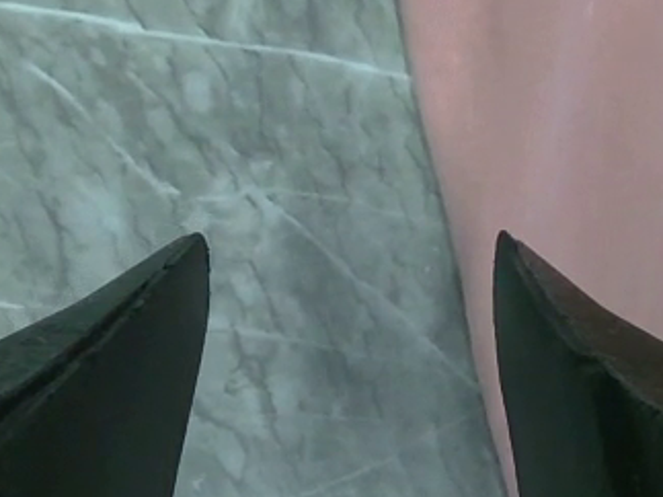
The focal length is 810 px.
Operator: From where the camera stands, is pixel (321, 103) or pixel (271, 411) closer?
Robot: pixel (321, 103)
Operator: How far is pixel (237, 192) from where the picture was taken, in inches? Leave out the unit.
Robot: 7.8
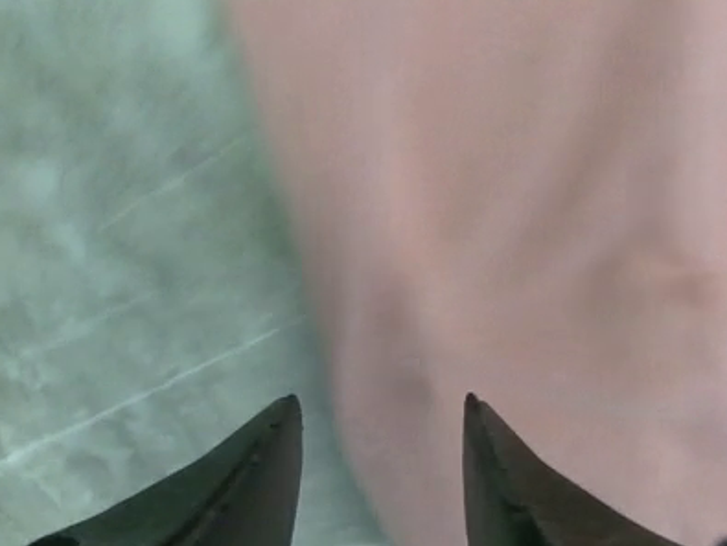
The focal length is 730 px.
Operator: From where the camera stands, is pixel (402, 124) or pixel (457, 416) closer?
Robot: pixel (402, 124)
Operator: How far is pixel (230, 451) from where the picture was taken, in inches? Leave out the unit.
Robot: 4.4
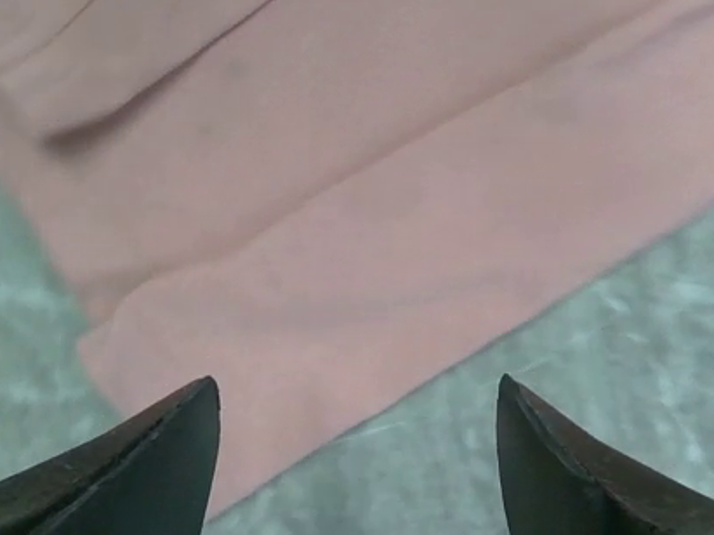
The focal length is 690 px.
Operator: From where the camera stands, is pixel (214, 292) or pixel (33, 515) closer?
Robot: pixel (33, 515)
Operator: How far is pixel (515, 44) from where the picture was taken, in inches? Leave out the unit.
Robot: 10.3
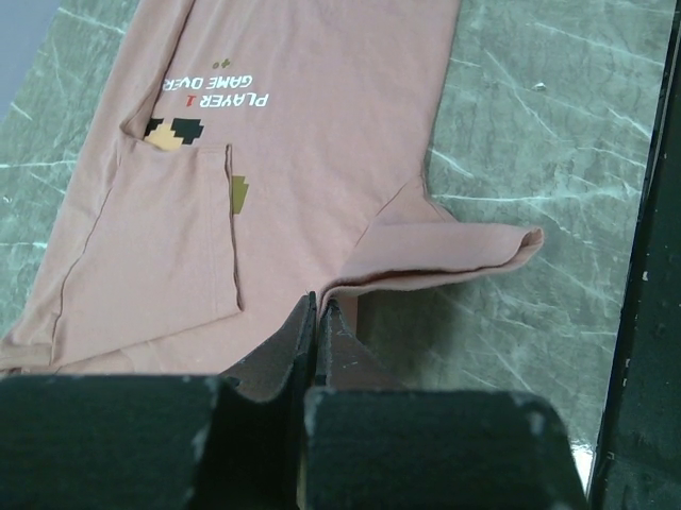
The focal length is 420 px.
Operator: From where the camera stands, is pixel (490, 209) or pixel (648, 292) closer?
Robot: pixel (648, 292)
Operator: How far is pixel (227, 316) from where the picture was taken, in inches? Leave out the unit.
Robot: 13.0
